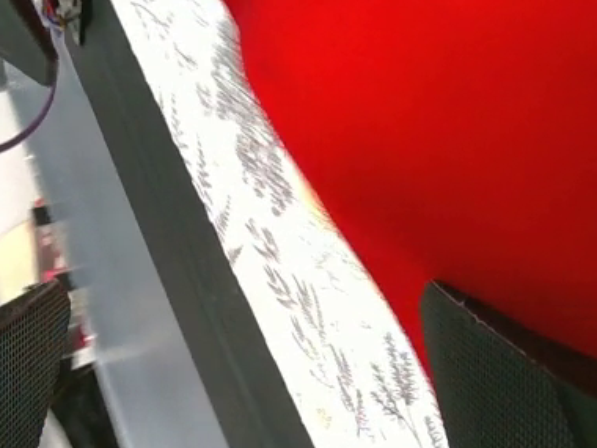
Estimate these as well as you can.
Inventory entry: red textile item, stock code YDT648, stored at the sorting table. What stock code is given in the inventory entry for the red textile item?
The stock code is YDT648.
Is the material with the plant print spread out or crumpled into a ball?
The material with the plant print is spread out.
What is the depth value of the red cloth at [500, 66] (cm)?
About 12.0 cm.
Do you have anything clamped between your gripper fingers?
No, nothing is clamped between my gripper fingers.
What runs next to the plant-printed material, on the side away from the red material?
a dark strip
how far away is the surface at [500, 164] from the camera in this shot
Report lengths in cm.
About 12.7 cm.
